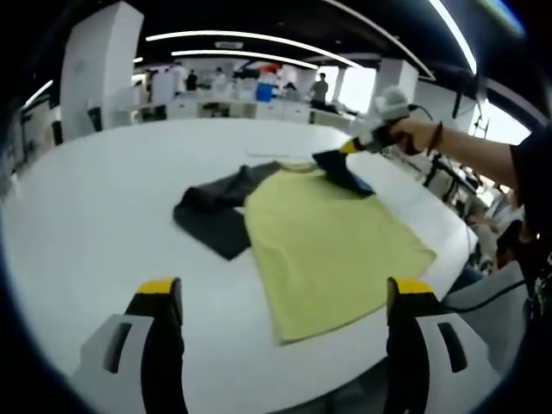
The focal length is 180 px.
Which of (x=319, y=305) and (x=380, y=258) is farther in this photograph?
(x=380, y=258)

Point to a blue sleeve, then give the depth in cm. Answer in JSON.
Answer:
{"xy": [349, 176], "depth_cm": 45.6}

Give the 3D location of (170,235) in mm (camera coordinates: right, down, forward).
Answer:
(-177, 52, 248)

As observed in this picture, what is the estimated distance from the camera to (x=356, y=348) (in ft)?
0.507

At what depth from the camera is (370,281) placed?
241 millimetres

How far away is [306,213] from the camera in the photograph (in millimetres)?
353

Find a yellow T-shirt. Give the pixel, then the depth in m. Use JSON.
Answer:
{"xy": [332, 246], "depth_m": 0.293}

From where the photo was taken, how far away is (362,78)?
420.1 cm

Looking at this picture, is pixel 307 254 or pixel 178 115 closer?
pixel 307 254

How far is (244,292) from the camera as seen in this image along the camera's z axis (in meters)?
0.204

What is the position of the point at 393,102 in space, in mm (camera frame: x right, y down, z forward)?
(220, -200, 274)

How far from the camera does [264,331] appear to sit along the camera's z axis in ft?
0.548

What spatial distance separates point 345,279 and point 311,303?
0.222 feet

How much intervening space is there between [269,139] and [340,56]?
576.8 centimetres

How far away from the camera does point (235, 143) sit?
0.621 meters

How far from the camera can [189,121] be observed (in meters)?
0.855

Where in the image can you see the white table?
(104, 216)

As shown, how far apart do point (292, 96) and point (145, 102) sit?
137.29 inches

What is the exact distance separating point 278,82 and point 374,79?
124.03 inches

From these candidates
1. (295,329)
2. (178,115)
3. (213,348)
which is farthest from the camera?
(178,115)

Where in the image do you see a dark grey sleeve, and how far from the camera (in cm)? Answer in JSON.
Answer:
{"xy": [216, 211], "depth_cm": 30.7}
